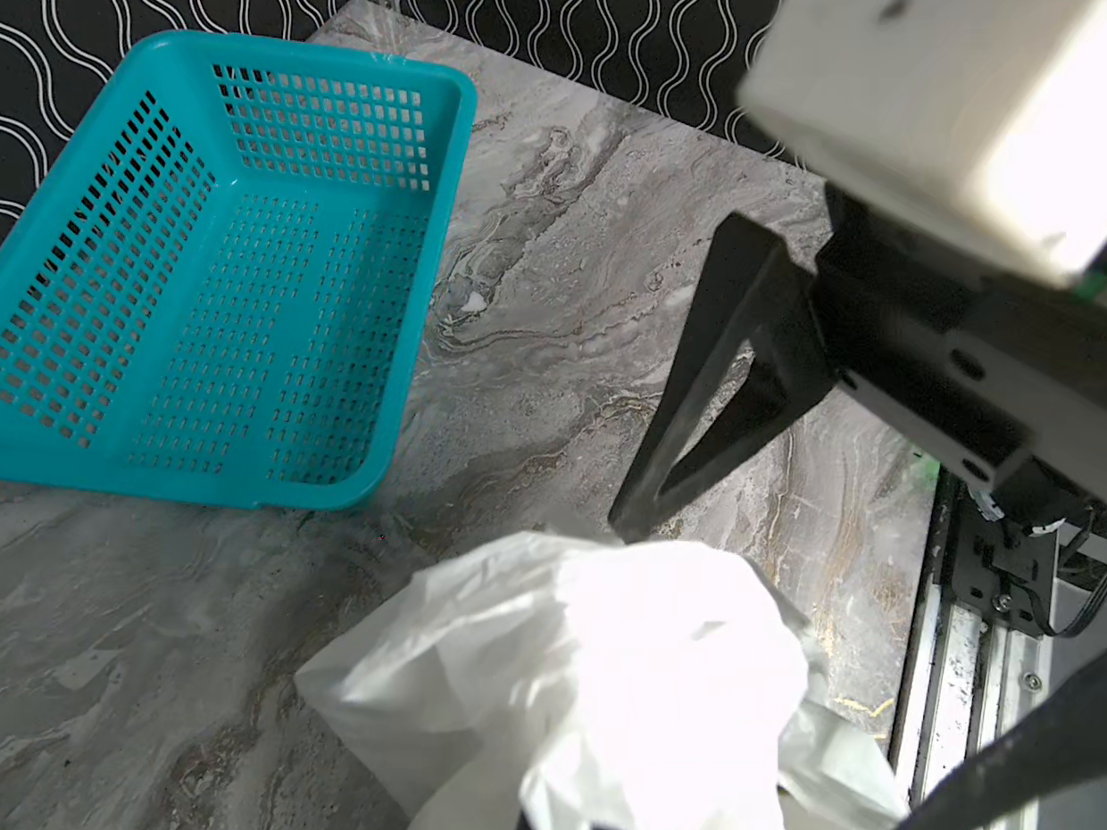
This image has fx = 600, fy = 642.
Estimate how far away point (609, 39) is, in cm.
63.2
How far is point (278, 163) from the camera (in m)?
0.525
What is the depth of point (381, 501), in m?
0.427
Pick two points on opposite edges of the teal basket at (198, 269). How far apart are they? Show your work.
Actual span ≈ 26.9 cm
Edge pixels: (16, 224), (425, 321)
Span in pixels = √((425 − 16)² + (321 − 224)²) = 420 px
